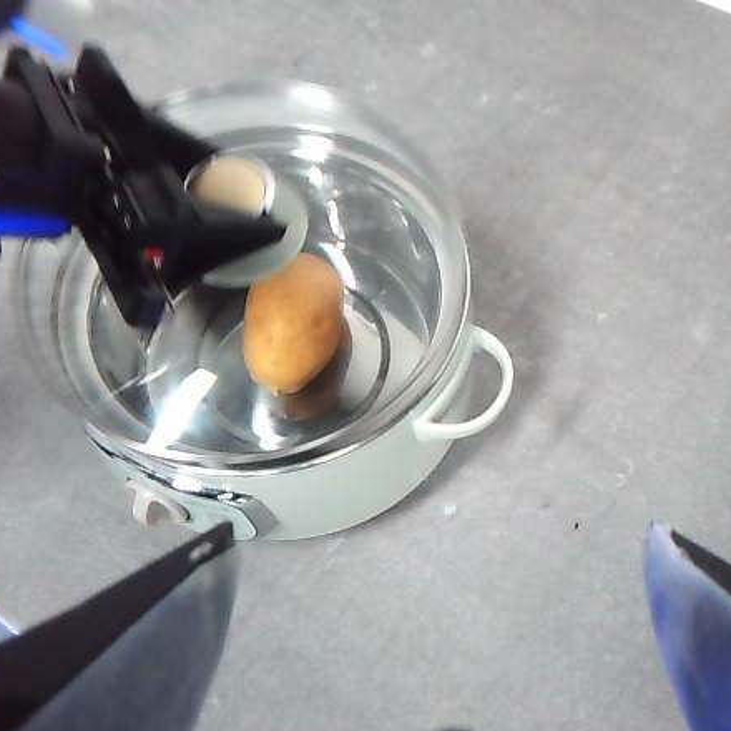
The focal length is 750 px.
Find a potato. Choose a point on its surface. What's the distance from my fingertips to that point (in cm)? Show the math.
Where the fingertips would meet: pixel (442, 540), depth ≈ 13.4 cm
Potato: pixel (294, 324), depth ≈ 44.9 cm
Forward = object depth - fingertip depth = 44.9 - 13.4 = 31.5 cm
Right of the fingertips ≈ -8.9 cm
Down from the fingertips ≈ -6.9 cm
Total distance = √(forward² + right² + down²) = √(31.5² + (-8.9)² + (-6.9)²) = 33.5 cm
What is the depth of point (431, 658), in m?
0.468
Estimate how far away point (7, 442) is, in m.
0.531
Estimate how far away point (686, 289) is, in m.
0.583
